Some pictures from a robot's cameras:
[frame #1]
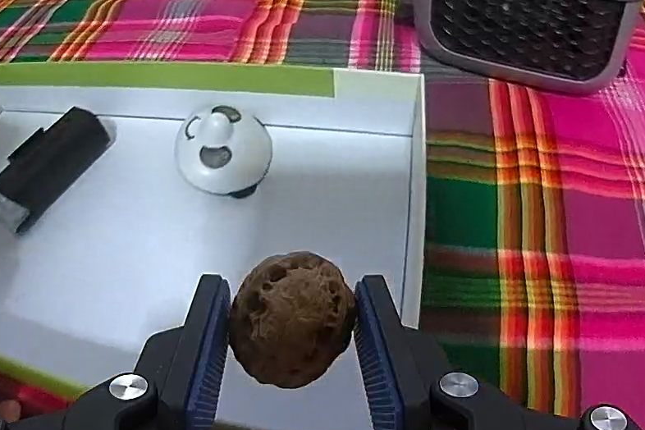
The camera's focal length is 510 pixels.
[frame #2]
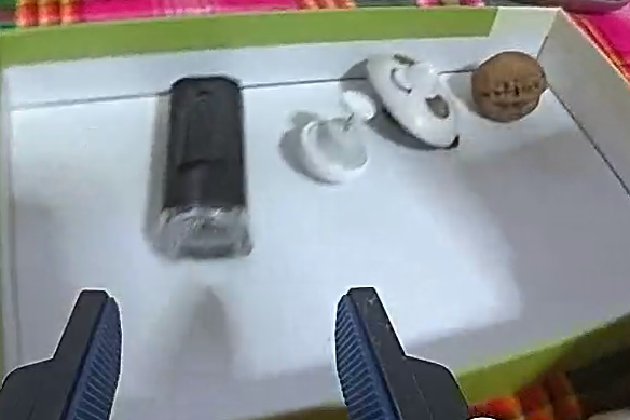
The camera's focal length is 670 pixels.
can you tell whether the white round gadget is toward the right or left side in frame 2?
right
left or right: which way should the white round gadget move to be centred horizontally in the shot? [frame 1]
right
